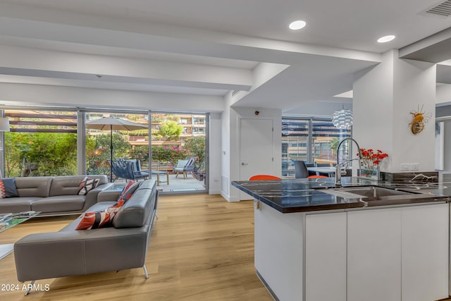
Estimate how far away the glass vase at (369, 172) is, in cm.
265.2
